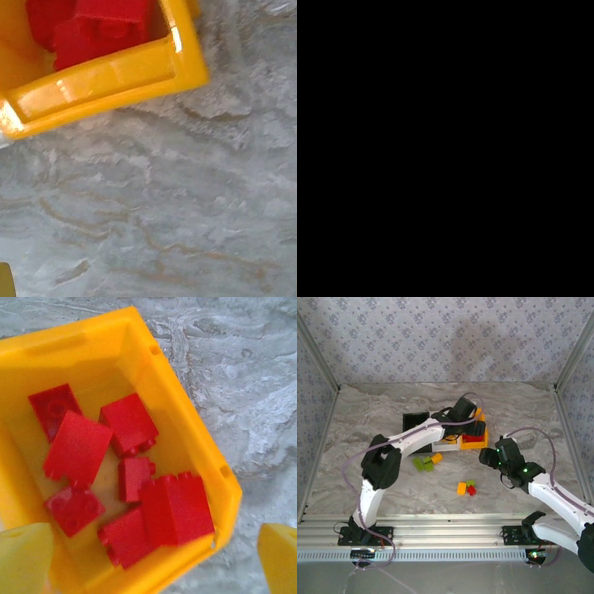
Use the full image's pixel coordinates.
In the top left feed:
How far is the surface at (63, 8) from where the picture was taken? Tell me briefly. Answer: The surface at (63, 8) sits 24.2 cm from the camera.
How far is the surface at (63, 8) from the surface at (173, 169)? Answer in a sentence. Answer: The surface at (173, 169) lies at a distance from the surface at (63, 8) of about 12.2 cm.
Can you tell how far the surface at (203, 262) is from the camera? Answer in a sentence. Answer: The surface at (203, 262) appears at a camera distance of 20.2 cm.
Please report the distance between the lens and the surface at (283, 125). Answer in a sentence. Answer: Measured from the camera, the surface at (283, 125) is 20.0 cm away.
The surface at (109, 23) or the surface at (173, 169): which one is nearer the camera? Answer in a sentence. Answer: Looking at the surface at (109, 23) and the surface at (173, 169), what sits nearer the lens is the surface at (109, 23).
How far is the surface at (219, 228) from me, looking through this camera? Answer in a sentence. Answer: From where the picture was taken, the surface at (219, 228) is about 20.2 cm away.
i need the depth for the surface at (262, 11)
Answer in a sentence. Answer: The estimated depth of the surface at (262, 11) from the camera is 21.7 cm.
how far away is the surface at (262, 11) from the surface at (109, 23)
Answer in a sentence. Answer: distance from the surface at (109, 23) to the surface at (262, 11) is roughly 9.1 cm
